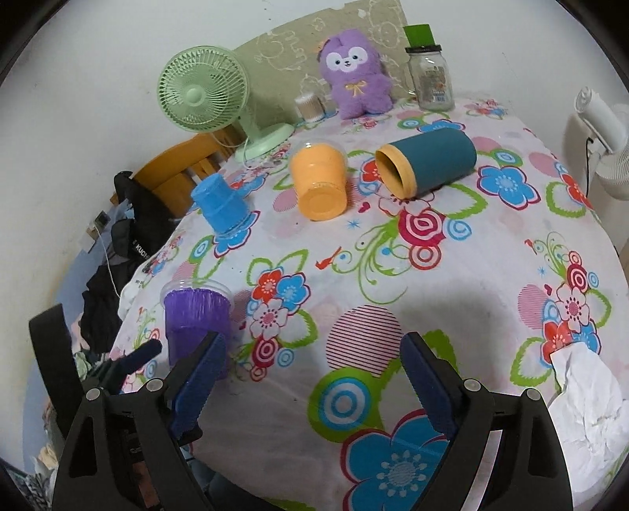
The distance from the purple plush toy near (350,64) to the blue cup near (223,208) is 15.7 inches.
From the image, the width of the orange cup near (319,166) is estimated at 2.3 inches.
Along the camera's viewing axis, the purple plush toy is 14.3 inches out.
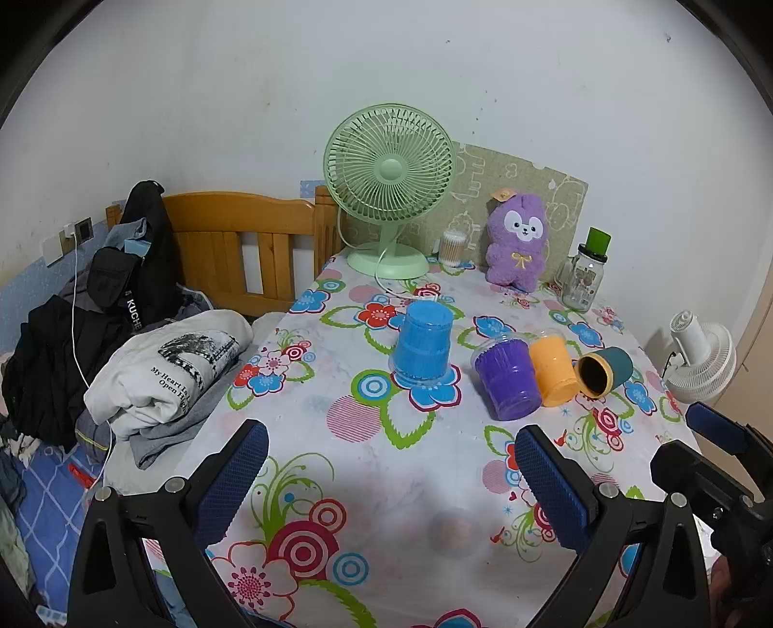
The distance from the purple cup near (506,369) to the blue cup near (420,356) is 3.8 inches.
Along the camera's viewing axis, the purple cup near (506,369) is 11.9 inches out.
